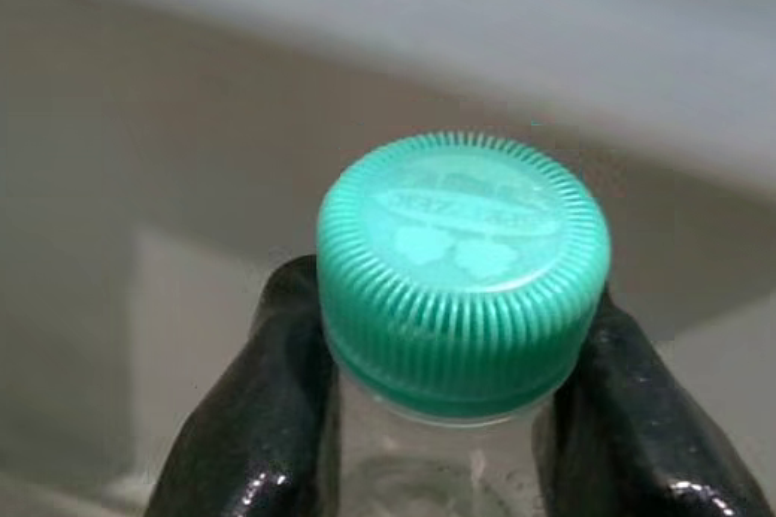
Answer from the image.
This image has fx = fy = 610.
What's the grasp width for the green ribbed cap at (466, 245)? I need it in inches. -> about 1.2 inches
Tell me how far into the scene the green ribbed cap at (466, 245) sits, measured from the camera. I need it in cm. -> about 6.5 centimeters
